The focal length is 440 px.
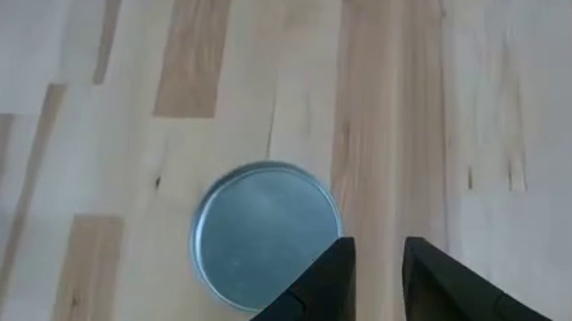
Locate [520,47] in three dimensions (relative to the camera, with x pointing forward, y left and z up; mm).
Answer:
(303, -171, 83)

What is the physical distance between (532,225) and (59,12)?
0.391 m

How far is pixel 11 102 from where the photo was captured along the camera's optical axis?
35.6cm

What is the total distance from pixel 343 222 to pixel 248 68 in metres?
0.136

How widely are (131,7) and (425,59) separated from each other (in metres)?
0.235

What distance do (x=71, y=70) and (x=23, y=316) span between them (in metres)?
0.180

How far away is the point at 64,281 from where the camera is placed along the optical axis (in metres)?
0.301

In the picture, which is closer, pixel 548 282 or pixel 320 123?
pixel 548 282

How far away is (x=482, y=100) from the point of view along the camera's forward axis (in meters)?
0.294

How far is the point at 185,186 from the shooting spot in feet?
1.017

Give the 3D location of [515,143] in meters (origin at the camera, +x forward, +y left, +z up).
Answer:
(0.280, -0.156, 0.012)

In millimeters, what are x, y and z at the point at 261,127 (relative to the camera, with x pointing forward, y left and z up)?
(315, 16, 23)

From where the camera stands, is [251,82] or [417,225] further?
[251,82]

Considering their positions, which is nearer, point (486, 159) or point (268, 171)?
point (268, 171)

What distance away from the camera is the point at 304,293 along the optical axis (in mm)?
73

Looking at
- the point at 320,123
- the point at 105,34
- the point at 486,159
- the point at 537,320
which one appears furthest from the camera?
the point at 105,34

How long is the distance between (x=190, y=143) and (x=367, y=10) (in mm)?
166

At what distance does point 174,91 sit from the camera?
13.27 inches

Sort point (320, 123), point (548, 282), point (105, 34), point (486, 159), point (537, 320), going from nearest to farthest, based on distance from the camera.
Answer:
1. point (537, 320)
2. point (548, 282)
3. point (486, 159)
4. point (320, 123)
5. point (105, 34)

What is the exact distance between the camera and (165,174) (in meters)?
0.316

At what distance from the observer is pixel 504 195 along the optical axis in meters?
0.270

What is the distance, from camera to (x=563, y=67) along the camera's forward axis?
11.50 inches

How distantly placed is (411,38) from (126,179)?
0.229 metres
